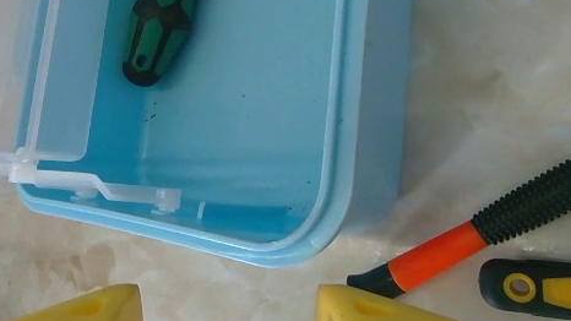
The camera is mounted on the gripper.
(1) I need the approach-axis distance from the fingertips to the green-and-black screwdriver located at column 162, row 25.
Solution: 16.5 cm
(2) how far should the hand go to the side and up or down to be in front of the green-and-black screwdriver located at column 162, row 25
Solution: left by 3.1 cm, up by 1.5 cm
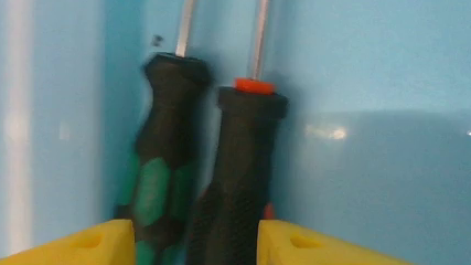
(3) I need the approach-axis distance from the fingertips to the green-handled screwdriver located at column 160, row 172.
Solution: 5.8 cm
